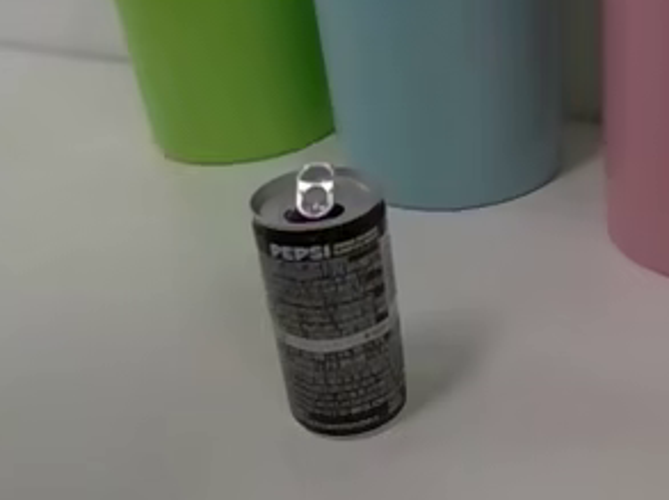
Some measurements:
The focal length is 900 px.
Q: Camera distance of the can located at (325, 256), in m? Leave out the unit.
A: 0.332
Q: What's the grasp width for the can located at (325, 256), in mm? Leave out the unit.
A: 48
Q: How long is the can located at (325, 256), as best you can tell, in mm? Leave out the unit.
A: 112
